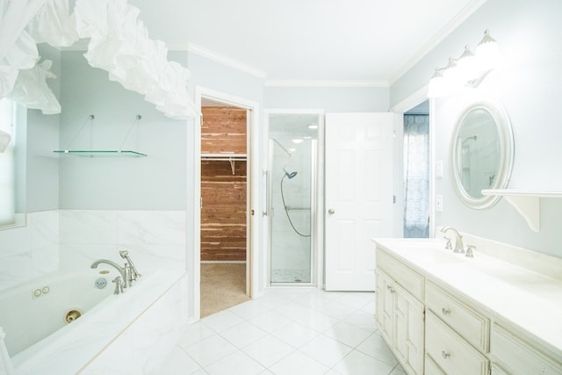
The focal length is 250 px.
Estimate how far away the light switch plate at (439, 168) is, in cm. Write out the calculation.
Edges: (439, 160), (439, 178)
Actual size ≈ 14.7 cm
Size in pixels = 178 - 160 = 18 px
Depth = focal length · actual size / size in pixels = 250 · 14.7 / 18 = 204.2 cm
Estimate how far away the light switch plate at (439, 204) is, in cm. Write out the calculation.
Edges: (439, 194), (439, 211)
Actual size ≈ 14.1 cm
Size in pixels = 211 - 194 = 17 px
Depth = focal length · actual size / size in pixels = 250 · 14.1 / 17 = 207.4 cm
